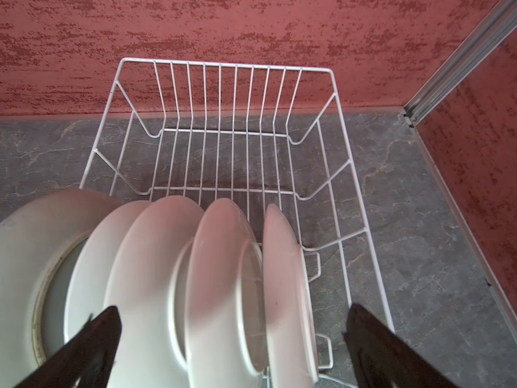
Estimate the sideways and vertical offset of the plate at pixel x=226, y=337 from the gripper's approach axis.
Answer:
0.4 cm to the left, then 7.5 cm down
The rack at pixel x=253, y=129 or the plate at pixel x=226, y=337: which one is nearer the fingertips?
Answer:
plate
